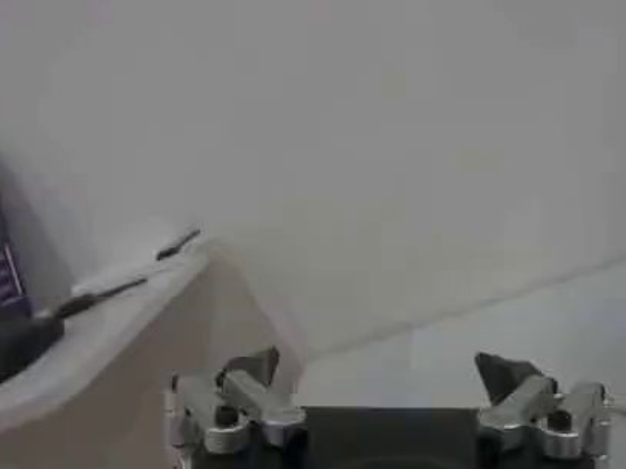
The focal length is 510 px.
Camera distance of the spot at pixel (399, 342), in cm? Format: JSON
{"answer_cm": 67.2}
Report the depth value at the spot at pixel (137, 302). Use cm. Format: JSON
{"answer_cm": 53.3}
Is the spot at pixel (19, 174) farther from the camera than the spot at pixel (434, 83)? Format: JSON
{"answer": true}
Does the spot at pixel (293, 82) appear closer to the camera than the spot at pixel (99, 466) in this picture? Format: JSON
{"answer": true}
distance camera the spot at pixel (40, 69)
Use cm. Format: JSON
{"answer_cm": 67.3}
